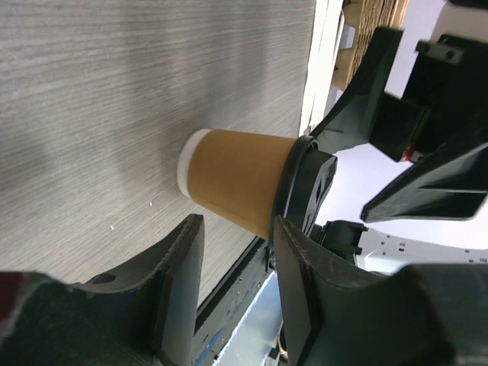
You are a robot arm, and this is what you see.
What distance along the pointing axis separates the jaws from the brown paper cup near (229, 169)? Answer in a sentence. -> Along where the gripper points, the separation between its tips and the brown paper cup near (229, 169) is 0.065 meters.
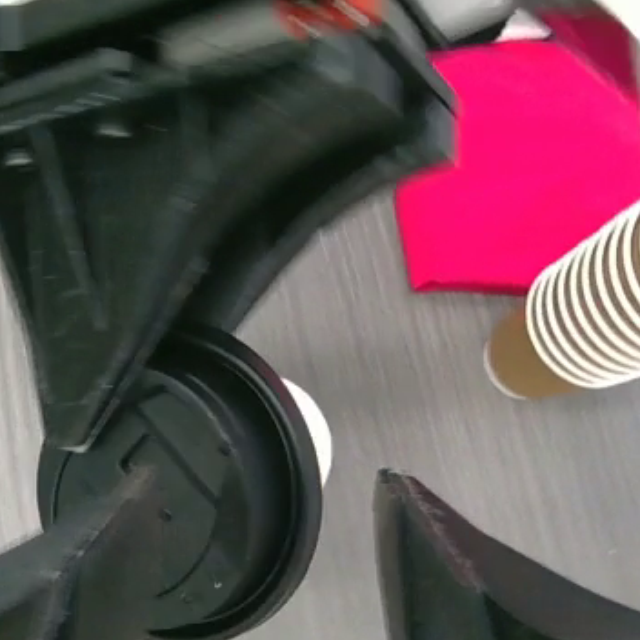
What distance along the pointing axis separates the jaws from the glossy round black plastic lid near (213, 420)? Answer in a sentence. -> Along where the gripper points, the separation between its tips and the glossy round black plastic lid near (213, 420) is 0.029 meters.
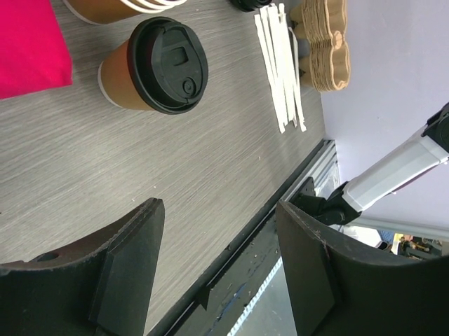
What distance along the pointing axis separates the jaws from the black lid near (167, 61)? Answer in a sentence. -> Along where the gripper points, the separation between its tips and the black lid near (167, 61) is 0.148 meters.
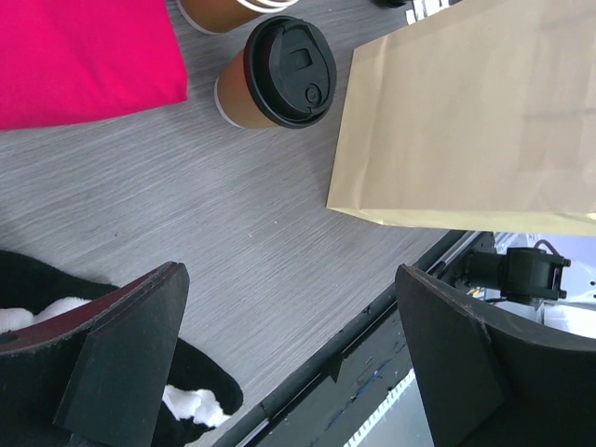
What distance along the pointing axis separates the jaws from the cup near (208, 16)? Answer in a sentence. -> Along where the gripper points, the separation between its tips and the cup near (208, 16) is 0.255 meters.
